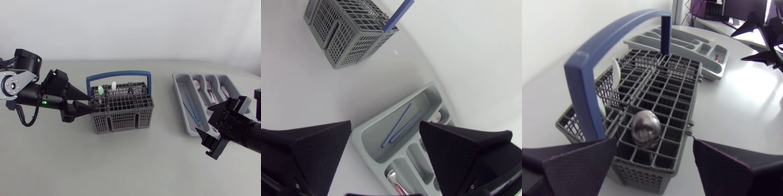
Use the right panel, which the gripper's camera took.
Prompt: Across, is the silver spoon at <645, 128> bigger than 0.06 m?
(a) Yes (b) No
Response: (b)

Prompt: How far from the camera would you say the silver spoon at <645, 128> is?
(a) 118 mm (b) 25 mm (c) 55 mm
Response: (a)

